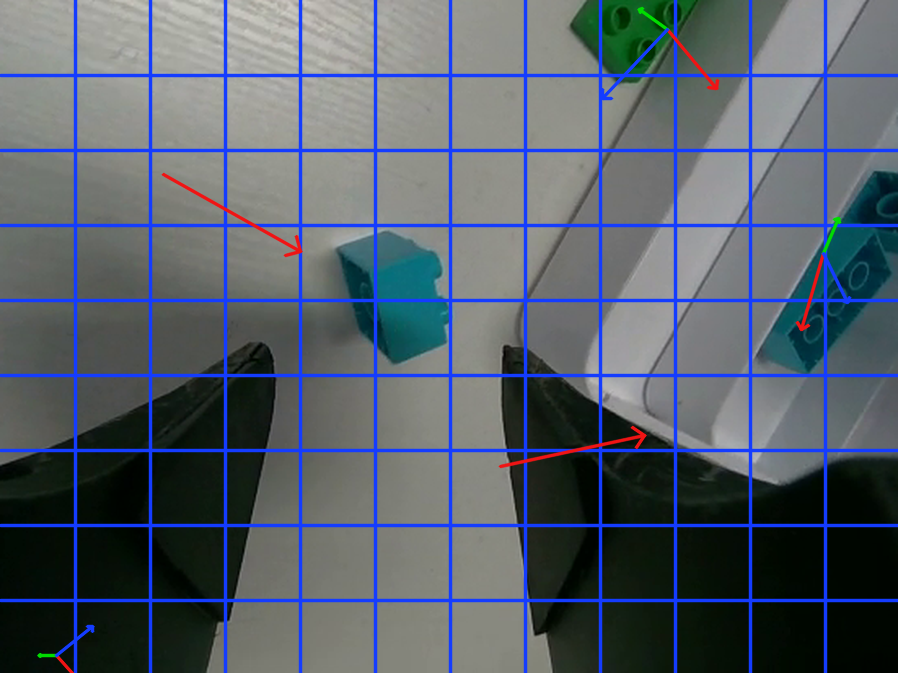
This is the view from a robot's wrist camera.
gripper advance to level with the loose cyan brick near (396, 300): 35 millimetres
